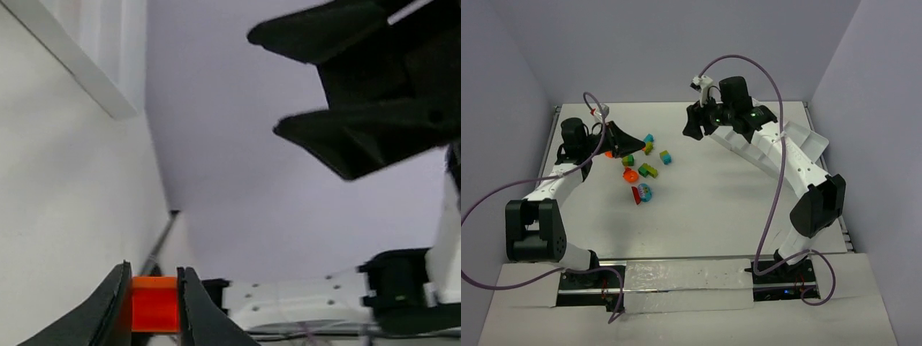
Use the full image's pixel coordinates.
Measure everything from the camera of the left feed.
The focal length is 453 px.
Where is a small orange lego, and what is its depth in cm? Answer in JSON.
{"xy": [153, 303], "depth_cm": 14.6}
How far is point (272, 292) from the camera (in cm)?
62.4
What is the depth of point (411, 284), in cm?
54.6
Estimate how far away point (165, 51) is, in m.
0.807
